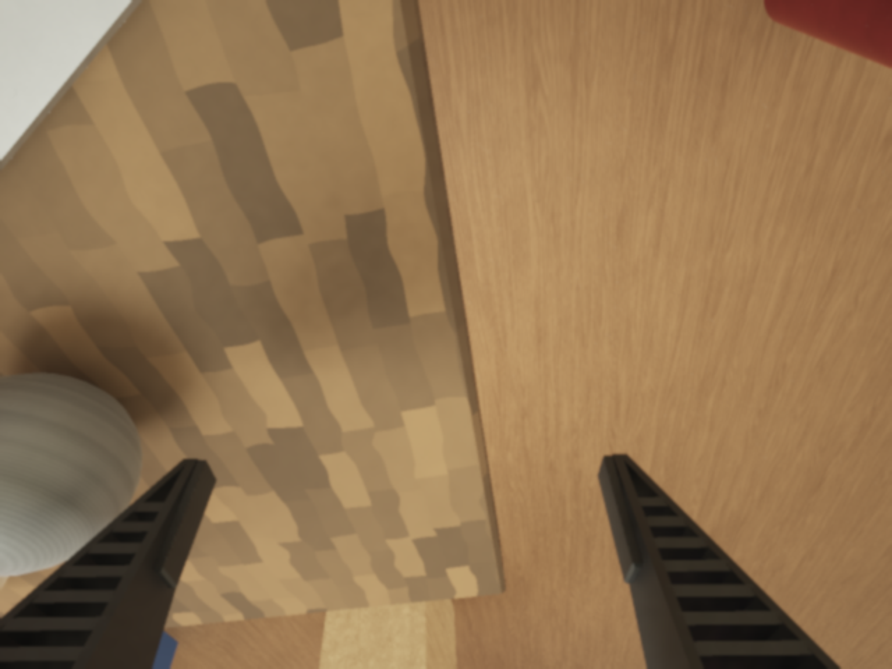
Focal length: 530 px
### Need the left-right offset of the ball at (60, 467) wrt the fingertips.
left: 0.067 meters

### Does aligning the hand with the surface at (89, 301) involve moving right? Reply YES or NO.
NO

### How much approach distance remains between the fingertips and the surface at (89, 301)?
~0.025 meters

